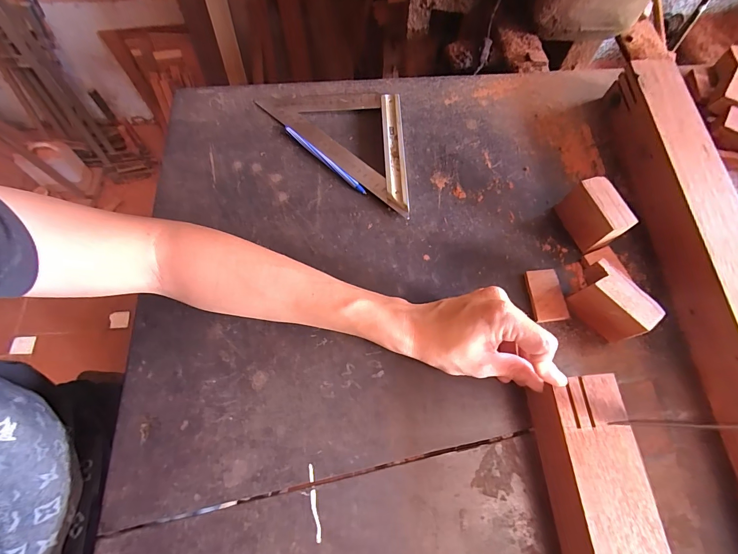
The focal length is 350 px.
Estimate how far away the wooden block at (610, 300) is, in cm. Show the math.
Edges: (585, 269), (657, 325)
Physical size: about 8.9 cm
Apparent size = sqrt((657 - 585)^2 + (325 - 269)^2) = 91 px
Distance from the camera = focal length * physical size / apparent size = 350 * 8.9 / 91 = 34.2 cm
